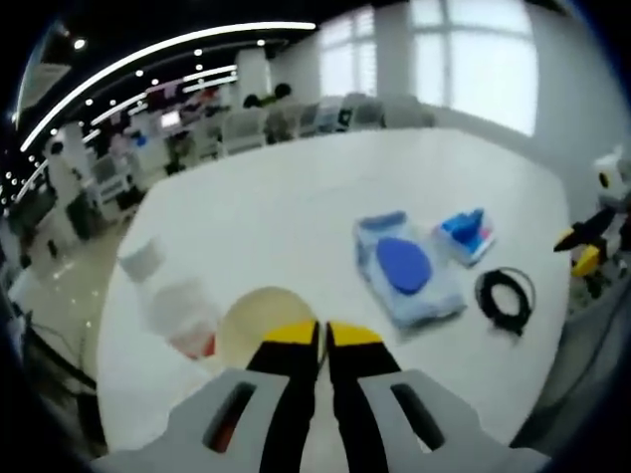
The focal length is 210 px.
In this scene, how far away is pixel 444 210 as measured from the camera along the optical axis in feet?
1.348

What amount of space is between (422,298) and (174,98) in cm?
332.2

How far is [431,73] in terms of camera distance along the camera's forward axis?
1.684 metres

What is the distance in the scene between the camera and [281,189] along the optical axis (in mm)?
531

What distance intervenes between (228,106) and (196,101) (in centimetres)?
90.1

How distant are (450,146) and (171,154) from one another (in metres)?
4.462

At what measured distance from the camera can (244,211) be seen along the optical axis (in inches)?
18.03

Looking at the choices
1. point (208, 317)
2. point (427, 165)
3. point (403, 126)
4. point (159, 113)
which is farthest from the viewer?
point (159, 113)

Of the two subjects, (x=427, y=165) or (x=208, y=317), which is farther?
(x=427, y=165)

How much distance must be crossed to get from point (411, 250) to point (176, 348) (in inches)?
12.75

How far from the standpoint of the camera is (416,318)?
0.697 feet

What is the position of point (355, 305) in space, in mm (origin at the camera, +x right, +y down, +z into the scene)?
(50, 87, 255)

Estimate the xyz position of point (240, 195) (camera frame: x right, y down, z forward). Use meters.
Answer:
(-0.198, -0.106, 0.525)

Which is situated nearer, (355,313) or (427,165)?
(355,313)

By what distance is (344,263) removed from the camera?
1.031 feet

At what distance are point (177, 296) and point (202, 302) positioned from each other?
0.078 feet

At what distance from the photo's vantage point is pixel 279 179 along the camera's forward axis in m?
0.586

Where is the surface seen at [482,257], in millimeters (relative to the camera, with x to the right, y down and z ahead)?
(295, 39, 289)

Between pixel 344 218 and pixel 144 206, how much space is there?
0.673 m

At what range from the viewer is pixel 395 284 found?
26.0cm

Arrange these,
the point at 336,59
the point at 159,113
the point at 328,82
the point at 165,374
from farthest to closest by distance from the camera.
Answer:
the point at 328,82, the point at 336,59, the point at 159,113, the point at 165,374

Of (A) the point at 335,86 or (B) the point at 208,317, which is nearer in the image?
(B) the point at 208,317

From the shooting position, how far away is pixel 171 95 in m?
1.888
